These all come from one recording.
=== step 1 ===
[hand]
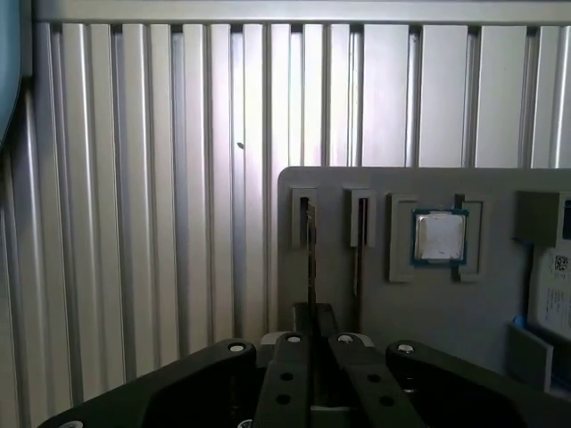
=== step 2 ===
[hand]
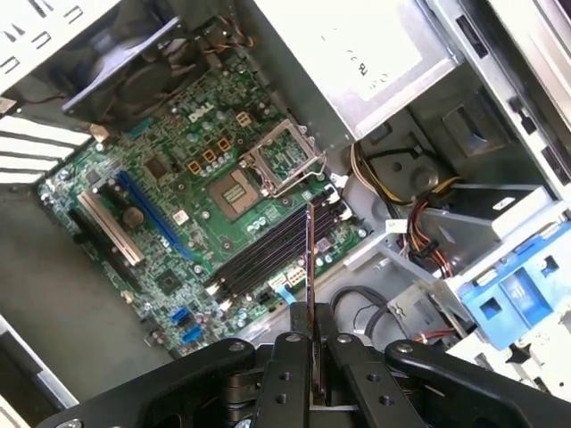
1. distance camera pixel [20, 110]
22.3 cm.
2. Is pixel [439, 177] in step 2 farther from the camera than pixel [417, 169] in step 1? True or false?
True.
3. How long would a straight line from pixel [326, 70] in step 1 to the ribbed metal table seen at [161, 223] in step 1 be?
15.1 cm.
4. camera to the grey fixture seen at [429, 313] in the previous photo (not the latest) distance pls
24.0 cm.
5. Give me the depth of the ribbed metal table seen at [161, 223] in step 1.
24.2 cm.
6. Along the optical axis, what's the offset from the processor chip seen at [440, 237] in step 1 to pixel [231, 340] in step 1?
-11.3 cm.
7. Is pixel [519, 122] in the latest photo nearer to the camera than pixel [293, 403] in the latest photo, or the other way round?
Pixel [293, 403] in the latest photo.
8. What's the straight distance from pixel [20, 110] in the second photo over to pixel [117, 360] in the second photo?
21.1 cm.
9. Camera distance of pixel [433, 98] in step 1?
23.4 cm.
